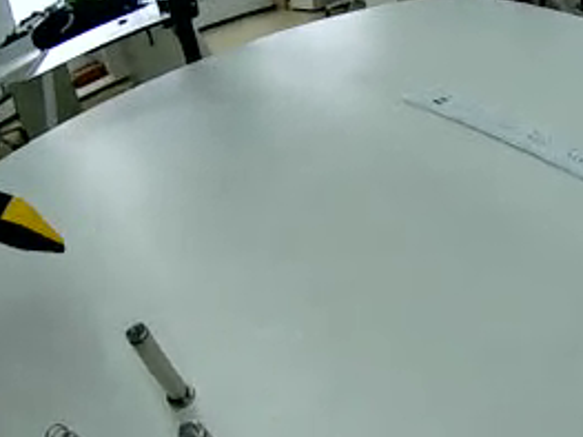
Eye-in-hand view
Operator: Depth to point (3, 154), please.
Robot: approx. 323cm
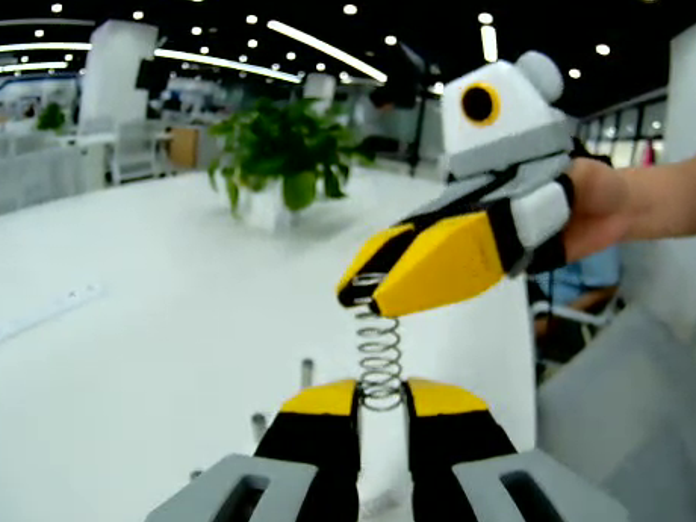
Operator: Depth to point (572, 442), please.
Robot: approx. 22cm
